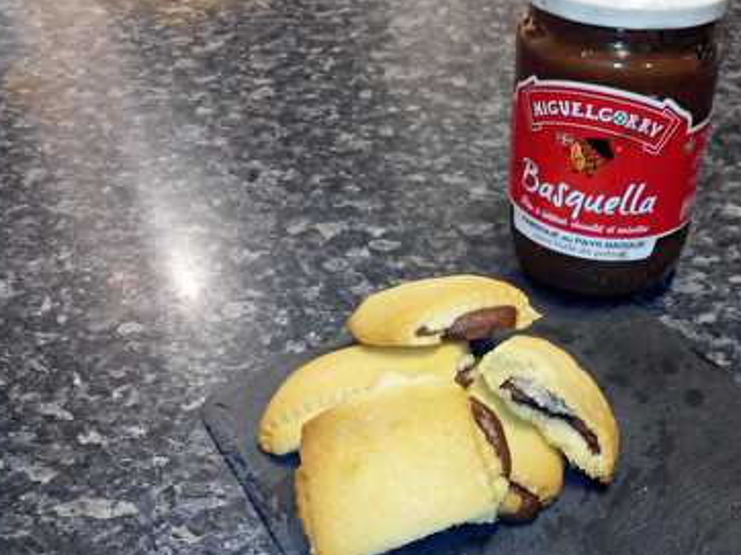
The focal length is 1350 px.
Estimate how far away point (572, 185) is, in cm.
59.5
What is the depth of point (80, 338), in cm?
62.4
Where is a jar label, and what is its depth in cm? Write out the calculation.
Position in the image: (600, 168)
Opposite edges: (512, 144), (692, 193)
Size in the image = sqrt((692 - 512)^2 + (193 - 144)^2) = 187 px
Actual size: about 8.2 cm
Distance from the camera = focal length * actual size / size in the image = 1350 * 8.2 / 187 = 59.2 cm
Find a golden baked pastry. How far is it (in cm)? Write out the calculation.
Position in the image: (394, 472)
Opposite edges: (299, 515), (482, 433)
Size in the image = sqrt((482 - 299)^2 + (515 - 433)^2) = 201 px
Actual size: about 7.4 cm
Distance from the camera = focal length * actual size / size in the image = 1350 * 7.4 / 201 = 49.7 cm
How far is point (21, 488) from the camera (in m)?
0.54
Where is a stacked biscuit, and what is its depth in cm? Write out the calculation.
Position in the image: (434, 420)
Opposite edges: (271, 453), (586, 375)
Size in the image = sqrt((586 - 271)^2 + (453 - 375)^2) = 325 px
Actual size: about 12.6 cm
Distance from the camera = focal length * actual size / size in the image = 1350 * 12.6 / 325 = 52.3 cm
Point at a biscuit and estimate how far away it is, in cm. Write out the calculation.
Position in the image: (344, 386)
Opposite edges: (260, 420), (461, 343)
Size in the image = sqrt((461 - 260)^2 + (420 - 343)^2) = 215 px
Actual size: about 8.7 cm
Distance from the camera = focal length * actual size / size in the image = 1350 * 8.7 / 215 = 54.6 cm
